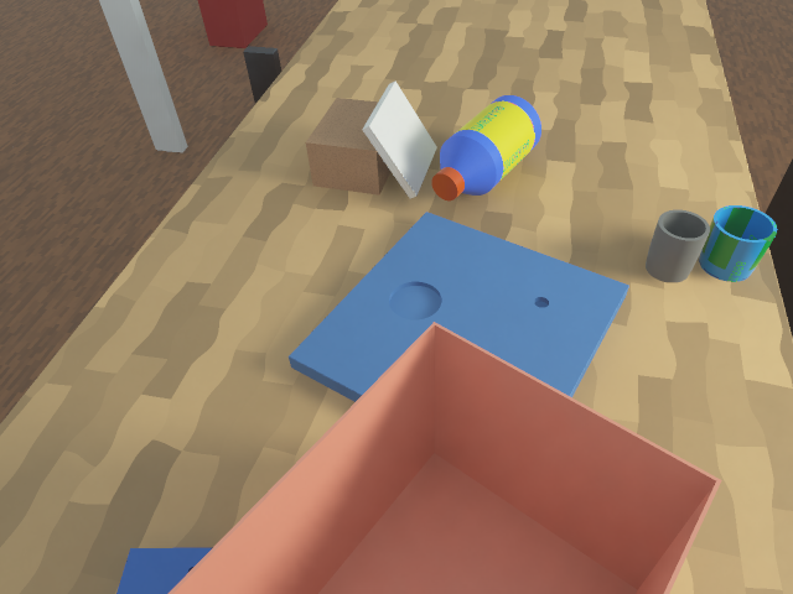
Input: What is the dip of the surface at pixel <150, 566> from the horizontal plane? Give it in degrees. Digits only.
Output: 0
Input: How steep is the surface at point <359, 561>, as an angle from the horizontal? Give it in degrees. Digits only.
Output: 0
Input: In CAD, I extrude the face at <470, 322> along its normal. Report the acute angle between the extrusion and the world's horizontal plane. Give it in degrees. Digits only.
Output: 90
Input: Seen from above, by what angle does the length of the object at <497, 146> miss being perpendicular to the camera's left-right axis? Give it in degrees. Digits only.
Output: 39
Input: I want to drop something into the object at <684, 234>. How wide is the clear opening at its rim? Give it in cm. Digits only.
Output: 3.4
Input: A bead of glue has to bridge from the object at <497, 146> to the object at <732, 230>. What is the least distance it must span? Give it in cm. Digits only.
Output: 19.2
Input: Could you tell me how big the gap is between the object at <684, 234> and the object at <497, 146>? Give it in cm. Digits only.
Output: 15.5
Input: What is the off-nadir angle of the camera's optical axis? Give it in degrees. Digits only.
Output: 44
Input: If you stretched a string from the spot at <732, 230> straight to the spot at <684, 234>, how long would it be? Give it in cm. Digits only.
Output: 4.9
